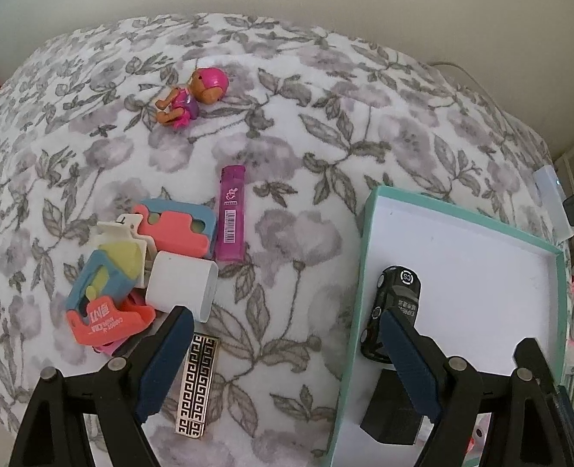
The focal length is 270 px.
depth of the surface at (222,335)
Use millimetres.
180 millimetres
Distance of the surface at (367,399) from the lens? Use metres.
0.167 metres
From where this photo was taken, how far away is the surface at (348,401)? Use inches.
6.5 inches
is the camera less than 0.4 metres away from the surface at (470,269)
yes
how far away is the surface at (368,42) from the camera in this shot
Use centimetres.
32.4 centimetres
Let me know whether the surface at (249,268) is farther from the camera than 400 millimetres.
no
